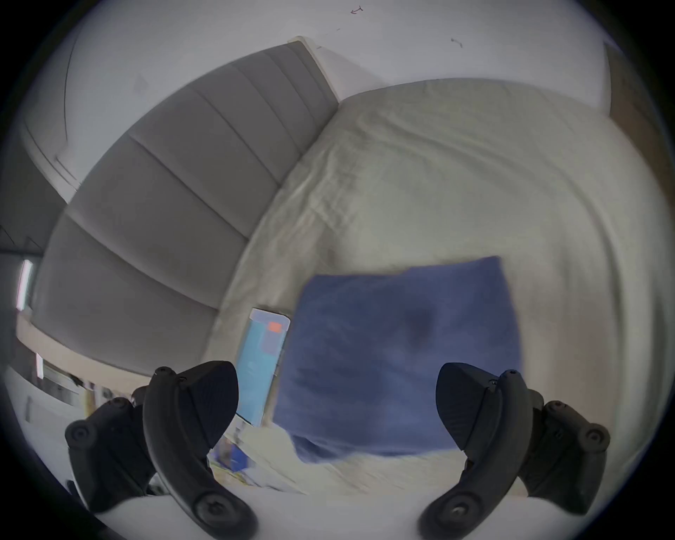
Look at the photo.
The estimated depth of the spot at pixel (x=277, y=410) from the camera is 18.2 cm.
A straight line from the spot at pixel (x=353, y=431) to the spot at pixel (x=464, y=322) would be 14.8 cm long.
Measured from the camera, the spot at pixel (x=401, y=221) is 26.1 cm away.
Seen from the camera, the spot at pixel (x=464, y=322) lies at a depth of 16.3 cm.
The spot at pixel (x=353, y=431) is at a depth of 14.7 cm.
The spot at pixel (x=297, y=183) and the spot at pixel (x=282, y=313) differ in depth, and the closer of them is the spot at pixel (x=282, y=313).
